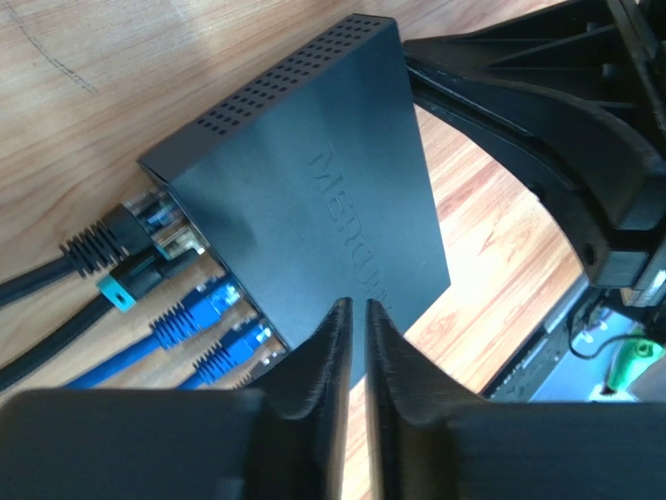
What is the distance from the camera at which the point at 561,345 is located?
22.85 inches

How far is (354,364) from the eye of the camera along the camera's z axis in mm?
227

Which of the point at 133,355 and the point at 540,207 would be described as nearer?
the point at 133,355

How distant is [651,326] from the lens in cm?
54.1

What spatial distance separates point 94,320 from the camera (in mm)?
159

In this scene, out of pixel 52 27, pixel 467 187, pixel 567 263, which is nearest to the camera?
pixel 52 27

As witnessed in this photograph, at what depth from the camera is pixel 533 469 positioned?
2.9 centimetres

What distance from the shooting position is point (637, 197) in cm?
11.5

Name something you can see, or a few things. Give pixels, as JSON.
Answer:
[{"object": "blue cables", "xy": [207, 318]}, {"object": "black cable", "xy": [107, 251]}]

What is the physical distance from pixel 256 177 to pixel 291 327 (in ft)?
0.231

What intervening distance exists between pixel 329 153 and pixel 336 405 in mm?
112

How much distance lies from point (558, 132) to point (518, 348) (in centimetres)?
41.5

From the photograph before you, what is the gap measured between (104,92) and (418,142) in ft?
0.394

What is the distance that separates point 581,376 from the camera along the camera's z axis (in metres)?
0.774

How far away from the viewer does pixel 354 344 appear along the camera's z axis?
225 millimetres

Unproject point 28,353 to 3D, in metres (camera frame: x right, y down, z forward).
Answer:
(-0.099, 0.034, 0.151)

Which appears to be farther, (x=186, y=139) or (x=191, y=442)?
(x=186, y=139)

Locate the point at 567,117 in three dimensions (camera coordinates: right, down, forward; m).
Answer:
(0.074, -0.042, 0.137)
